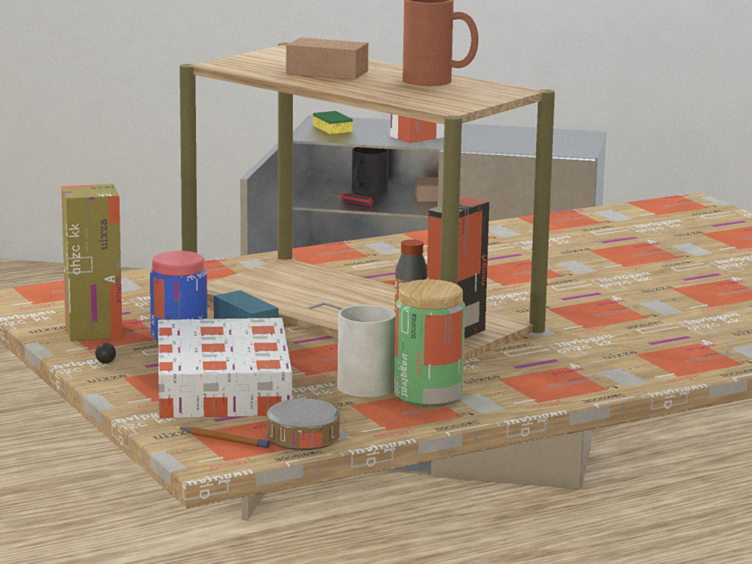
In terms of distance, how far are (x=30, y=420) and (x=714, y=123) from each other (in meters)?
1.972

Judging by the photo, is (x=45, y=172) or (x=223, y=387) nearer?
(x=223, y=387)

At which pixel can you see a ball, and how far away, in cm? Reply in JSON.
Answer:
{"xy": [105, 352], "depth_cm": 274.3}

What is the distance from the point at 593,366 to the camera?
109.26 inches

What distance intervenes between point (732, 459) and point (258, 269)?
77.21 inches

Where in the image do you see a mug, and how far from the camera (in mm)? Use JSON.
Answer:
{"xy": [366, 350], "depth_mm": 2639}

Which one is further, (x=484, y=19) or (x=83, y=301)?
(x=484, y=19)

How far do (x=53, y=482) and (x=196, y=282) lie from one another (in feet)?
6.211

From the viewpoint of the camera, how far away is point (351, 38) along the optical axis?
18.903 ft

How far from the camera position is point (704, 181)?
18.723ft

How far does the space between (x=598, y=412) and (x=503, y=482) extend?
2.001 metres

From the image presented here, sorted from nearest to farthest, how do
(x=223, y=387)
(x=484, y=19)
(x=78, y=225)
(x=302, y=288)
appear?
(x=223, y=387) → (x=78, y=225) → (x=302, y=288) → (x=484, y=19)

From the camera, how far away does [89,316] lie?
2.834 metres

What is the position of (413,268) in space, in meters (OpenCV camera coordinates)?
(0.049, -0.018, 2.840)

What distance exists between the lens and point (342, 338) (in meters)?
2.651

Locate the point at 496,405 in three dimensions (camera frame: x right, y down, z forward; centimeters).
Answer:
(14.8, 15.1, 263.8)

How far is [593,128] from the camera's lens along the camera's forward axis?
5.717 meters

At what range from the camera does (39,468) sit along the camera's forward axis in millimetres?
4668

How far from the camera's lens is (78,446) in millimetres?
4788
